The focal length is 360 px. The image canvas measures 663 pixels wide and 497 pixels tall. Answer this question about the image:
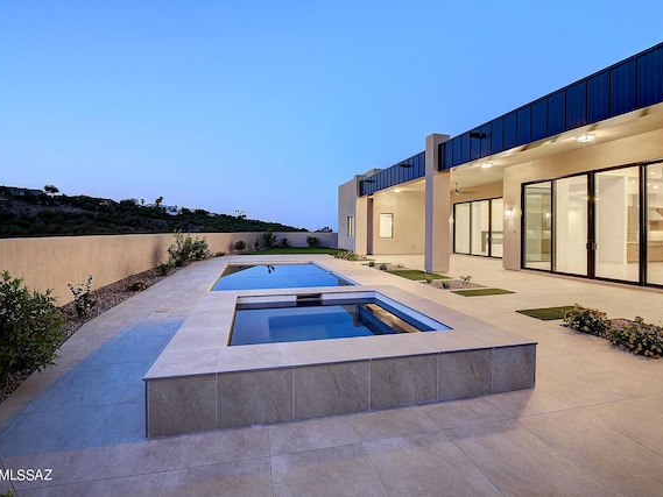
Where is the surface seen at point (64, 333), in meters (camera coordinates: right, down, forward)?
(-3.65, 1.17, 4.82)

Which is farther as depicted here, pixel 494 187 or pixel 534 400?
pixel 494 187

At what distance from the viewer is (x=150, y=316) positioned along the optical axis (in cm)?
579

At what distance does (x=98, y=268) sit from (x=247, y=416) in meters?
7.47

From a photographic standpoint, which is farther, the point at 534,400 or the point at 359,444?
the point at 534,400

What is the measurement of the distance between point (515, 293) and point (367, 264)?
20.9ft

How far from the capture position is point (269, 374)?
269 cm

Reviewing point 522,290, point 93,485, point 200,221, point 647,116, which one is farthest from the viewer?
point 200,221

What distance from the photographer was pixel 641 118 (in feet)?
21.3

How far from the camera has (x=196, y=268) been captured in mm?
12670

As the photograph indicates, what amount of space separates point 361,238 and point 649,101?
44.0 feet

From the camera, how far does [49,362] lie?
3.30 m

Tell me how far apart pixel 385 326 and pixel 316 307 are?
152cm

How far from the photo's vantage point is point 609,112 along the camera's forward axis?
20.1 ft

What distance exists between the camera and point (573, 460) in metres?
2.25

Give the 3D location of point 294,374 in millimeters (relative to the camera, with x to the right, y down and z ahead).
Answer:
(-287, 963, 2725)

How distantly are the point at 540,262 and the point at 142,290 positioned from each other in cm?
1125

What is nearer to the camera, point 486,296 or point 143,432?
point 143,432

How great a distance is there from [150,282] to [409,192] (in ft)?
43.3

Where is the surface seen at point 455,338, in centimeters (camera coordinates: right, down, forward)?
(119, 87, 347)

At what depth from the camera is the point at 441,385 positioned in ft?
10.1

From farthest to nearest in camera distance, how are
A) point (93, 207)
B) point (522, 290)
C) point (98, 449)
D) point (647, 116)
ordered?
point (93, 207)
point (522, 290)
point (647, 116)
point (98, 449)

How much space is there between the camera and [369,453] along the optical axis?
2307 millimetres
